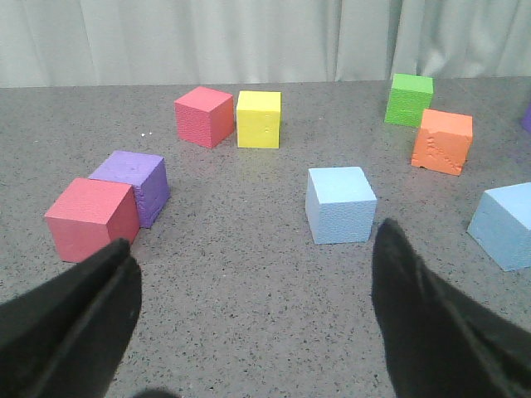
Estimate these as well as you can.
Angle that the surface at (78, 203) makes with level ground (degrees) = 2
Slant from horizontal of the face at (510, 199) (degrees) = 1
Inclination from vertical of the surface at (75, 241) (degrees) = 1
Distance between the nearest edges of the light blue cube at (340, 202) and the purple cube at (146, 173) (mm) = 160
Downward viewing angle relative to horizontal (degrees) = 39
